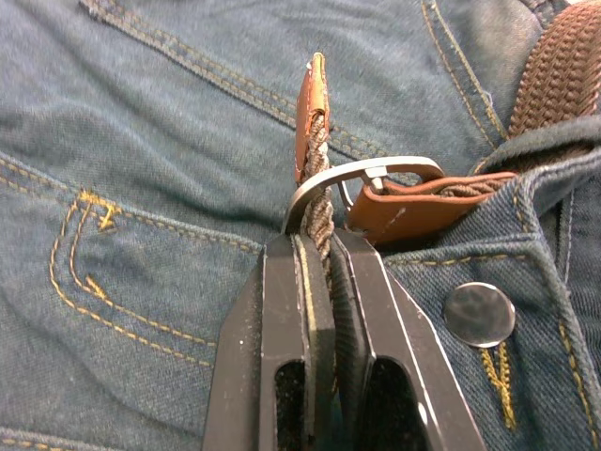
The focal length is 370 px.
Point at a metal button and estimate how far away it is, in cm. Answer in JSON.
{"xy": [479, 312], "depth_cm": 8.3}
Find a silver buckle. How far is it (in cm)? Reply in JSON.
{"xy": [372, 169], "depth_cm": 8.6}
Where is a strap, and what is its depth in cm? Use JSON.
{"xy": [560, 85], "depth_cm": 14.8}
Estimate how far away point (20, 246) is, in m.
0.13
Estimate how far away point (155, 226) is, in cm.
13.1
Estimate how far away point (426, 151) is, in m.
0.16
